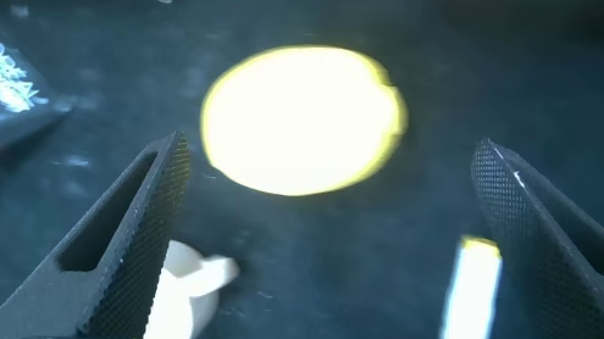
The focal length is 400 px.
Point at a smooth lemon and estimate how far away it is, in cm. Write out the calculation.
Pixel: (303, 120)
Edges: (303, 45), (303, 195)
Apparent span = 195 - 45 = 150 px
Real span ≈ 5.8 cm
Distance = focal length · real span / apparent span = 400 · 5.8 / 150 = 15.5 cm
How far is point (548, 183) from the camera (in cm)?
10.1
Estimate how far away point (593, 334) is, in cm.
7.4
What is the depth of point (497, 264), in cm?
18.5
